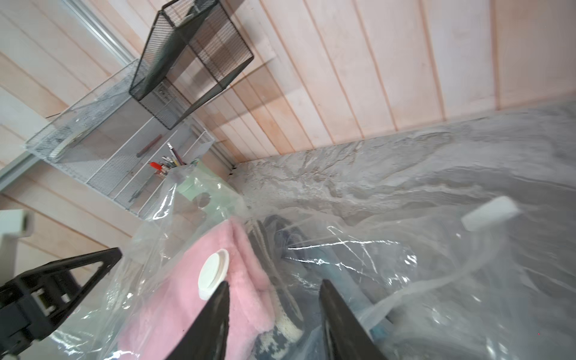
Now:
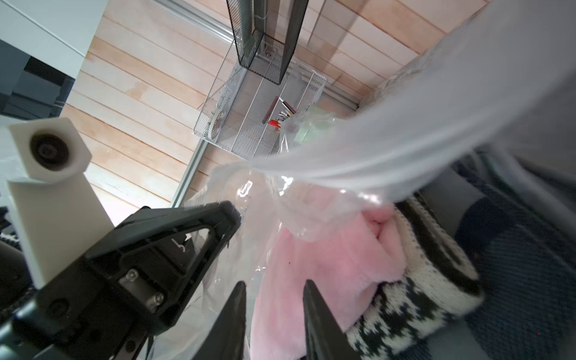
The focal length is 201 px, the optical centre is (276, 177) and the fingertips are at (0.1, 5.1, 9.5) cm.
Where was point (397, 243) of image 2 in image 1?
[270, 304]
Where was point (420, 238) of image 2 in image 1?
[281, 299]
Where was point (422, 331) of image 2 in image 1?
[277, 358]
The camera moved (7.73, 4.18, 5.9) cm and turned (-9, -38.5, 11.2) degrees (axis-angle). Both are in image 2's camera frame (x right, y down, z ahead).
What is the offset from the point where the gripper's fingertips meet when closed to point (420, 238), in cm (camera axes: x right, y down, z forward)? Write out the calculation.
Same point in image 1: (281, 299)
Lens distortion: small, but non-square pixels can throw off triangulation
Depth ≈ 12.6 cm
Right of the camera ≈ 9.1 cm
Down from the camera ≈ 3.6 cm
Offset = (right, down, depth) - fingertips = (9.1, 3.6, 12.6) - (0.1, 5.1, 9.5) = (9.0, -1.5, 3.1) cm
Between the fingers? no
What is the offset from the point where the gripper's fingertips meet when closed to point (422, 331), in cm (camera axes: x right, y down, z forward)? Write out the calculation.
Same point in image 1: (277, 358)
Lens distortion: small, but non-square pixels can throw off triangulation
Depth ≈ 12.0 cm
Right of the camera ≈ 8.8 cm
Down from the camera ≈ 8.6 cm
Offset = (right, down, depth) - fingertips = (8.8, 8.6, 12.0) - (0.1, 5.1, 9.5) = (8.7, 3.5, 2.5) cm
Between the fingers? no
